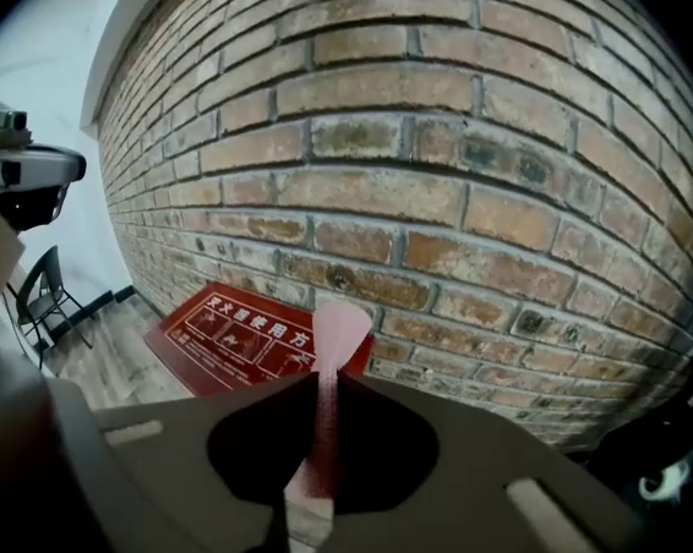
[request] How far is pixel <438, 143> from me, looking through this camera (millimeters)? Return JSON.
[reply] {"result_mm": 157}
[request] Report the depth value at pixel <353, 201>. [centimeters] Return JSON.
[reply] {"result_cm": 21.4}
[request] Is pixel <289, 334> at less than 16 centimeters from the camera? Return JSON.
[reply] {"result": false}
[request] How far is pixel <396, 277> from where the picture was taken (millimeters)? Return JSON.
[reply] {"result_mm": 239}
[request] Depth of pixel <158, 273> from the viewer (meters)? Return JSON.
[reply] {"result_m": 0.572}
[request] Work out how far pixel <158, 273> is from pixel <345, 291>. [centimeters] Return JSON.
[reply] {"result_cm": 86.5}
